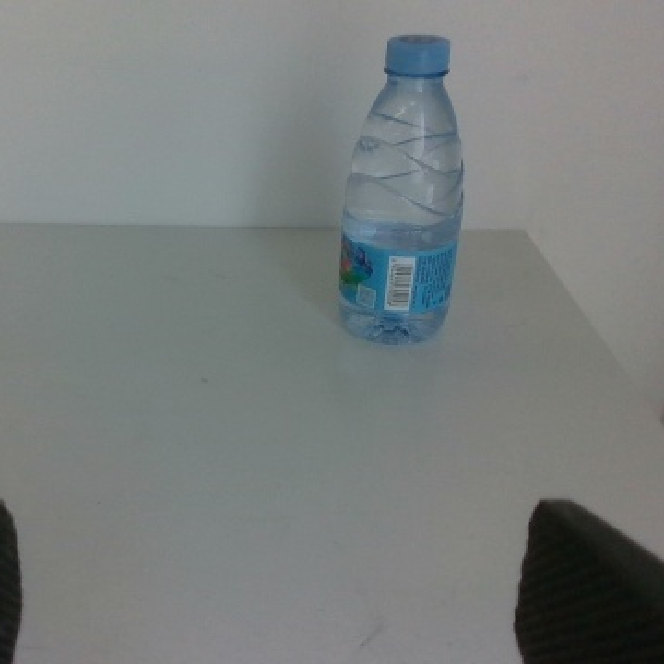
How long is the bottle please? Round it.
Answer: 17 cm
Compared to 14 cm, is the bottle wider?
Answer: no
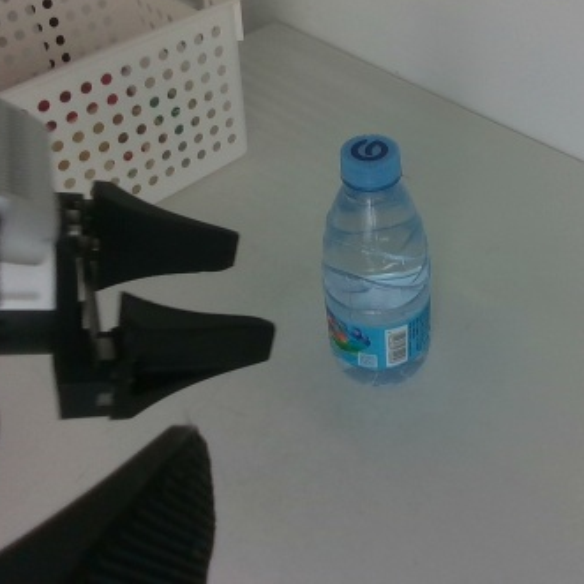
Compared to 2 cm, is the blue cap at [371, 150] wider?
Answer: yes
